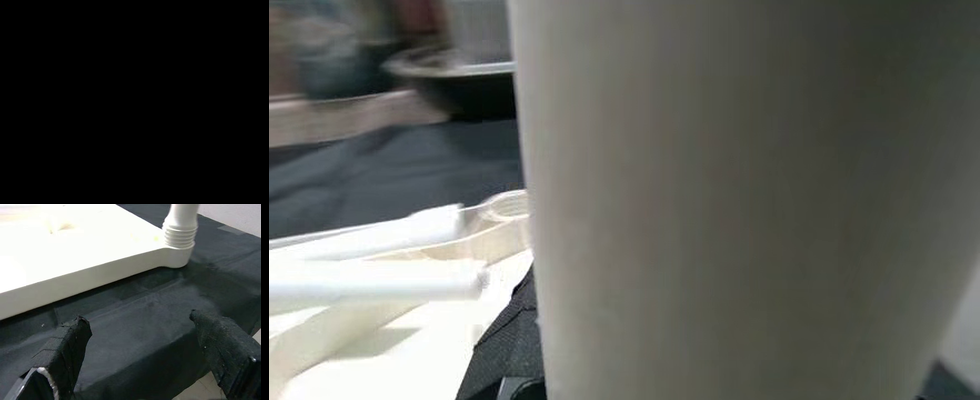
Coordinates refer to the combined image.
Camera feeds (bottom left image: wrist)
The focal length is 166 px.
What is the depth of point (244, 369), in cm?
6.2
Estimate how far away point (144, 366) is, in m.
0.169
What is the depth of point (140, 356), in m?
0.168
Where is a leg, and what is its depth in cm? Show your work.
Pixel: (179, 233)
Edges: (162, 224), (197, 226)
Size in the image = sqrt((197 - 162)^2 + (226 - 224)^2) = 35 px
Actual size: about 5.1 cm
Depth = focal length * actual size / size in the image = 166 * 5.1 / 35 = 24.2 cm
